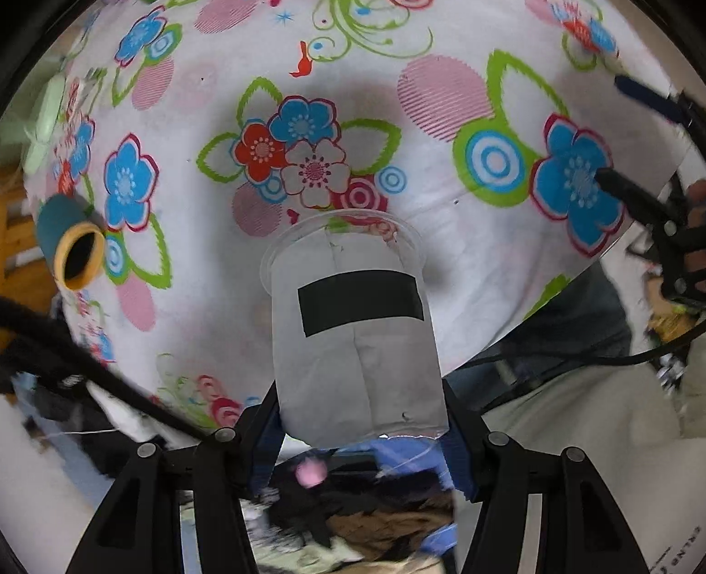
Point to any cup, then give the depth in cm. (x=357, y=338), 8.1 centimetres
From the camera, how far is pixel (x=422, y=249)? It's about 15.7 centimetres away.
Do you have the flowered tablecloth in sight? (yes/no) Yes.
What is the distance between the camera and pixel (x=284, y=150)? I'd say 15.2 centimetres.
